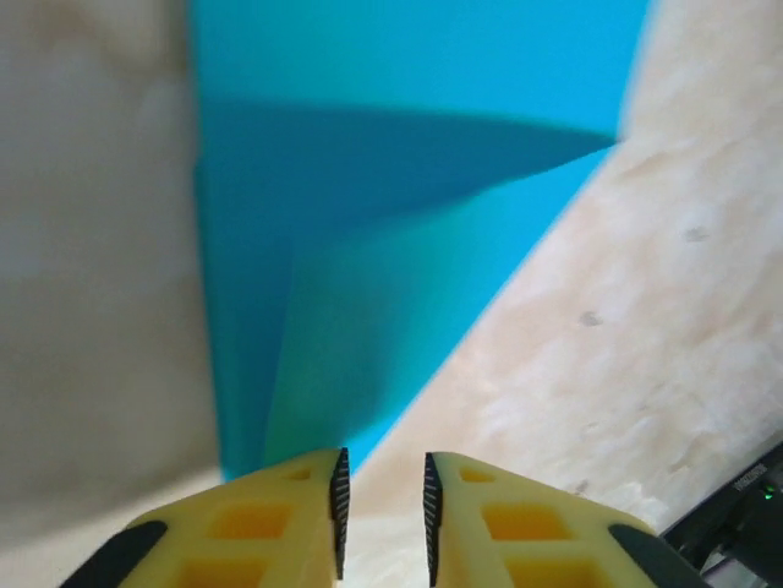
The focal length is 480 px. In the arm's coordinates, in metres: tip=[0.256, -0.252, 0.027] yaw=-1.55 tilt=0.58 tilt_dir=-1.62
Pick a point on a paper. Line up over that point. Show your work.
Paper: at (367, 245)
Going straight down, the gripper lands at: (341, 417)
Error right in the picture ≈ 0.008 m
Error up in the picture ≈ 0.040 m
Picture right, in the arm's axes = (cos(yaw), sin(yaw)) = (cos(-1.55), sin(-1.55)) = (0.021, -1.000)
Picture up, in the arm's axes = (-sin(yaw), cos(yaw)) = (1.000, 0.021)
Move = error right * picture right + error up * picture up = 0.008 * (0.021, -1.000) + 0.040 * (1.000, 0.021) = (0.040, -0.007) m
Goal = tip + move = (0.256, -0.252) + (0.040, -0.007) = (0.296, -0.259) m
Distance to move = sqrt(0.040^2 + (-0.007)^2) = 0.041 m
Lined up to begin with (within 0.02 m)? 0.041 >= 0.02, so no
